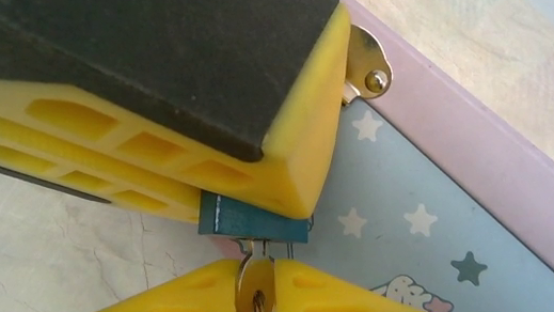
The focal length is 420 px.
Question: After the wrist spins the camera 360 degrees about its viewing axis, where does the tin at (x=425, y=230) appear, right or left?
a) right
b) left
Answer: a

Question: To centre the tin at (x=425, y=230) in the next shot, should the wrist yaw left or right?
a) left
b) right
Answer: b

